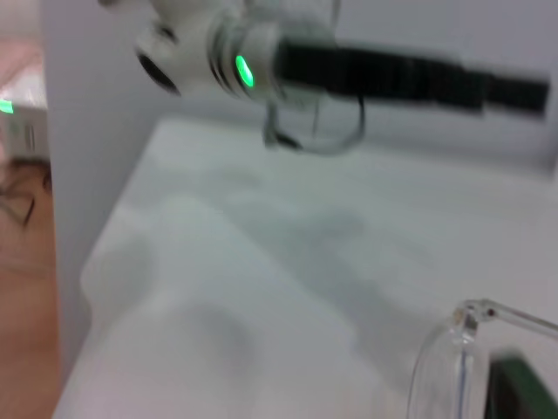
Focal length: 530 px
From the camera's point of view, is the surface at (33, 85) more than 960 millimeters away? Reply YES or NO.
Answer: YES
Please give distance of the surface at (33, 85) from the surface at (261, 113).
Answer: 1458 millimeters
Find the distance between the surface at (493, 13) and the camera.
Answer: 680 millimeters
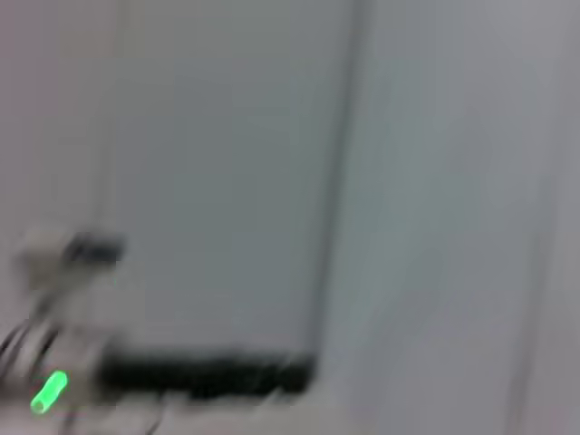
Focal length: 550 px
From the camera's point of view, is the surface at (471, 33) more than 2000 millimeters away? Reply YES or NO.
Answer: NO
Please give distance of the surface at (186, 167) from the surface at (170, 419).
Answer: 321 millimeters
Find the distance between the surface at (401, 333) and the camera.
Answer: 755 millimeters
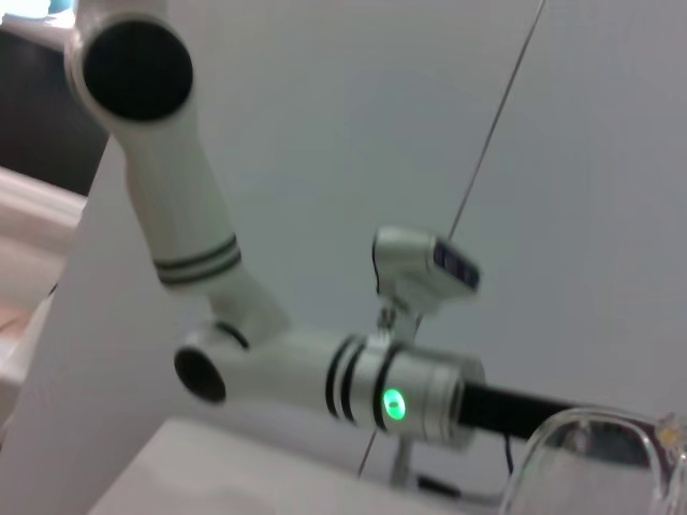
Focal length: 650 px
From the camera's point of view, is the surface at (663, 45) more than 300 millimeters away? Reply YES or NO.
Answer: YES
Please give distance of the surface at (663, 45) from the surface at (634, 152).
Answer: 112 millimeters
Find the distance between the surface at (476, 334) and the camera.
Answer: 699 millimeters
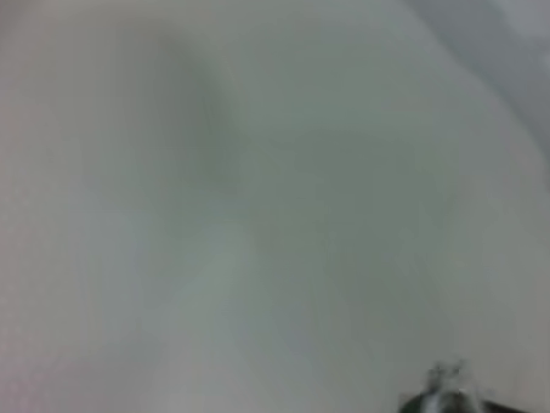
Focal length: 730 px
From the camera's point of view, is the surface at (37, 198) more than 400 millimeters away? Reply YES or NO.
Answer: NO
Please give distance of the surface at (358, 375) from the surface at (37, 198).
Answer: 118 millimeters
Find the distance between the surface at (437, 388) and the camera.
Answer: 257 millimeters
